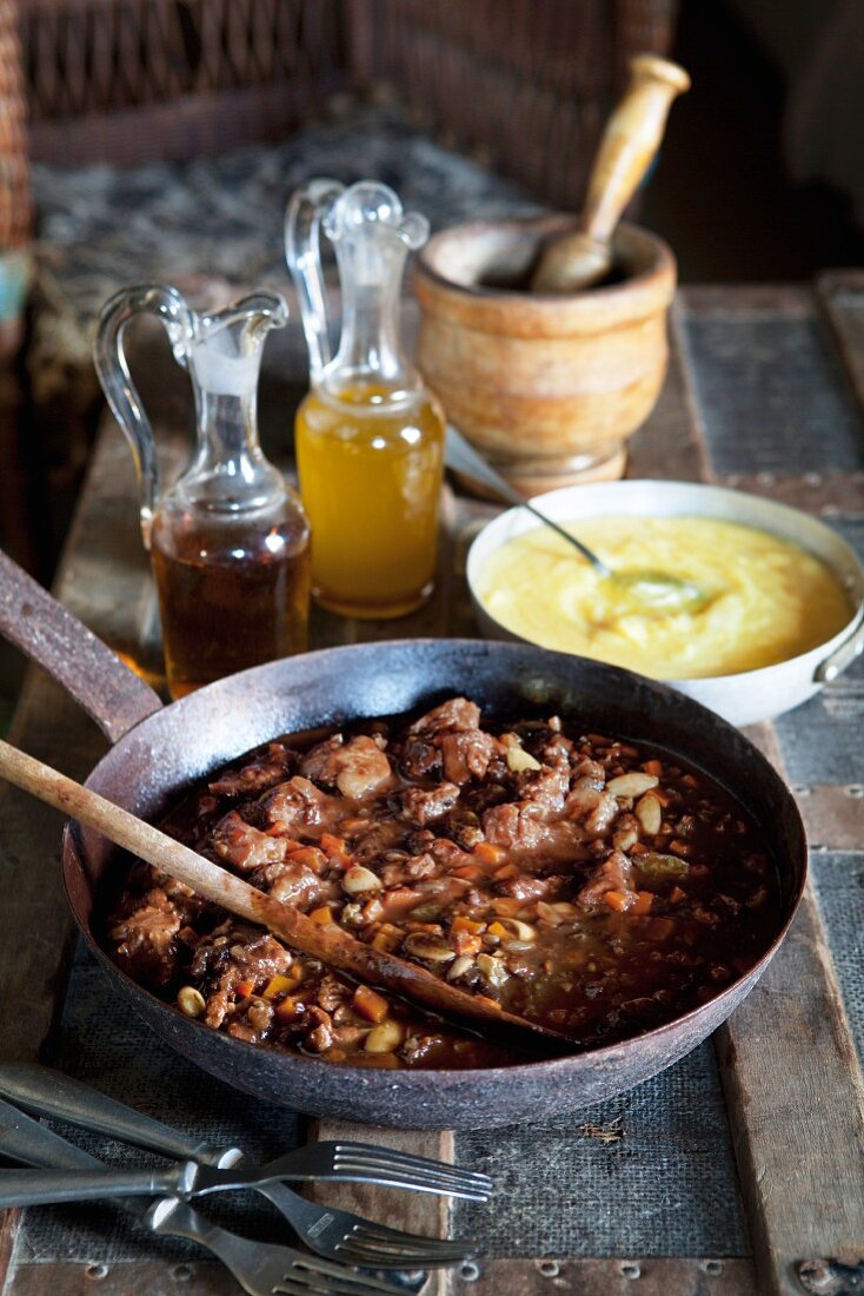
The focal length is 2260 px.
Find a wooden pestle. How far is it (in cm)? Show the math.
Pixel: (615, 177)
Edges: (559, 290), (666, 60)
Apparent span = √((666 − 559)² + (290 − 60)²) = 254 px
Actual span ≈ 12.2 cm
Depth = focal length × actual span / apparent span = 2260 × 12.2 / 254 = 108.6 cm
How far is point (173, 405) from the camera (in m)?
1.18
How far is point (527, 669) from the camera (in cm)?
88.8
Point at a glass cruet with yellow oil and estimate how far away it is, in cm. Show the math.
Pixel: (363, 405)
Edges: (339, 184), (383, 616)
Apparent span = √((383 − 339)² + (616 − 184)²) = 434 px
Actual span ≈ 19.0 cm
Depth = focal length × actual span / apparent span = 2260 × 19.0 / 434 = 98.9 cm
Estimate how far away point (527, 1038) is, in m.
0.75
